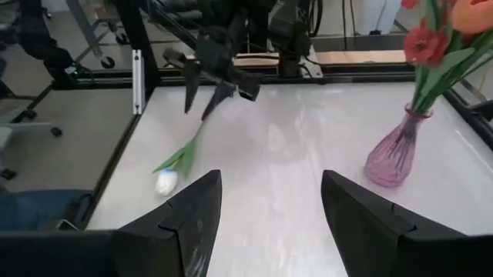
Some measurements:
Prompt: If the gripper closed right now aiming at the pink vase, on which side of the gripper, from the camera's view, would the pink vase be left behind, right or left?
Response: right

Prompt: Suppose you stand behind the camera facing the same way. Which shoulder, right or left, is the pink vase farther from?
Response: left

